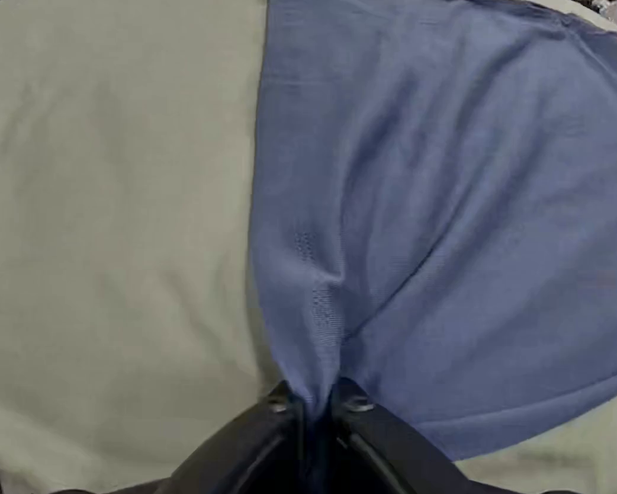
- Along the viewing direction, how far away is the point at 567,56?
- about 0.293 meters
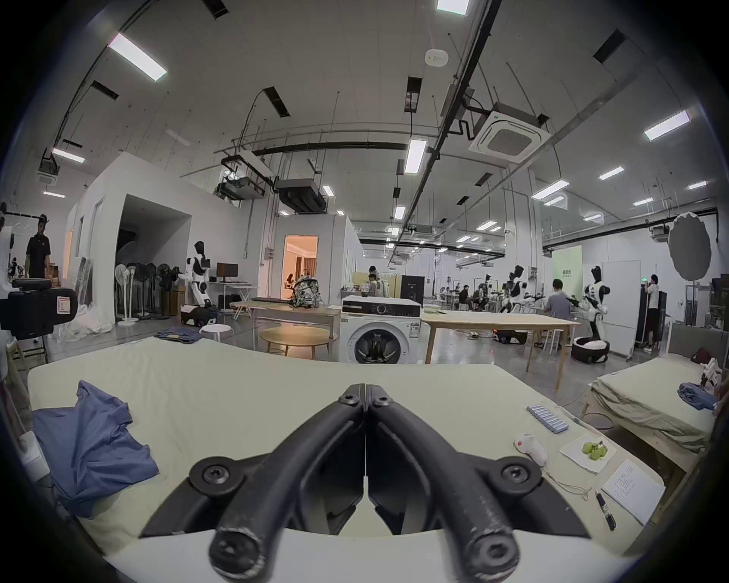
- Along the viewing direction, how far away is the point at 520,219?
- about 5.407 meters
